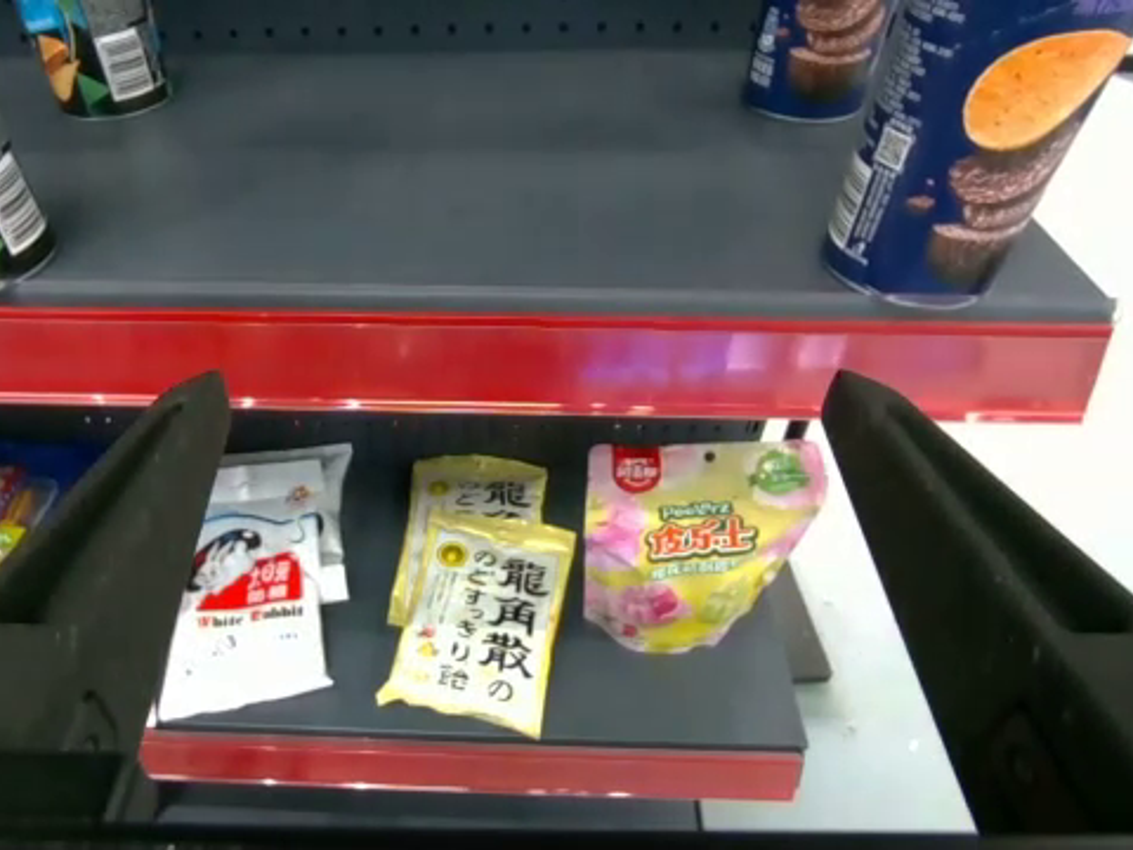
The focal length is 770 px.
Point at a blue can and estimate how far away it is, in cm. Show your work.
Location: (997, 69)
Edges: (882, 75), (1054, 172)
Span in the image = √((1054 - 882)² + (172 - 75)²) = 197 px
Physical span ≈ 6.7 cm
Depth = focal length × physical span / span in the image = 770 × 6.7 / 197 = 26.2 cm
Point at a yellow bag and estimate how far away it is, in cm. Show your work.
Location: (494, 579)
Edges: (412, 604), (555, 635)
Span in the image = √((555 - 412)² + (635 - 604)²) = 146 px
Physical span ≈ 12.4 cm
Depth = focal length × physical span / span in the image = 770 × 12.4 / 146 = 65.4 cm
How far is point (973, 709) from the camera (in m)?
0.09
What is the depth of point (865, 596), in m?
1.32
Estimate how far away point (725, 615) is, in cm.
63.9
